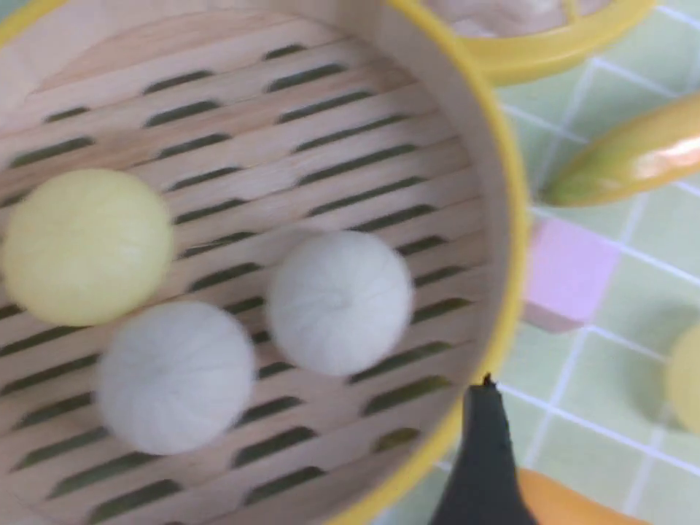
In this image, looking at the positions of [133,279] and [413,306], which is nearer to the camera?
[133,279]

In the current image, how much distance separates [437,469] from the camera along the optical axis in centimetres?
26.2

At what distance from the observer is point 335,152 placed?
0.866 feet

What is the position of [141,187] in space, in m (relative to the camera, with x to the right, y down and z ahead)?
(-0.072, -0.026, 0.233)

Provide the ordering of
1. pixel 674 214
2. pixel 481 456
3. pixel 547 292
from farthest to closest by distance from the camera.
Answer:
pixel 674 214
pixel 547 292
pixel 481 456

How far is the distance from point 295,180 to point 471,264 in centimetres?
7.6

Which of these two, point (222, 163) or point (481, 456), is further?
point (222, 163)

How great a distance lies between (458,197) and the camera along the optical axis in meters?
0.26

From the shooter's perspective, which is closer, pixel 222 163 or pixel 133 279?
pixel 133 279

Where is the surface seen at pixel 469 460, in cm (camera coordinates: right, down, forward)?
(1.7, 2.8, 9.1)

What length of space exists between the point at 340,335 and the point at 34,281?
0.10 metres

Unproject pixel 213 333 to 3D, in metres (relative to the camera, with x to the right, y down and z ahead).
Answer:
(-0.044, 0.023, 0.217)

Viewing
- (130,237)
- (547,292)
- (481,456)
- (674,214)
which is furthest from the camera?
(674,214)

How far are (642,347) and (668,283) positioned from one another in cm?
3.1

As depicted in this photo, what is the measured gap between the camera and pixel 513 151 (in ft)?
0.75

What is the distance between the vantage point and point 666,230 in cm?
28.9

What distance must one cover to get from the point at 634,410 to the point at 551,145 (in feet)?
0.39

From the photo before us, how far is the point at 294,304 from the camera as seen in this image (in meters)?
0.22

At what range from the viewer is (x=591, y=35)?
0.28 metres

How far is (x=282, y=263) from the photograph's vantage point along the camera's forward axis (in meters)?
0.23

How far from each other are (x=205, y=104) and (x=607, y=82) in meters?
0.18

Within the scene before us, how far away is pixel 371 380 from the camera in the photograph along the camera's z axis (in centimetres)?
24.6

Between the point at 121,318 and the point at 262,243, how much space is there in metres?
0.06
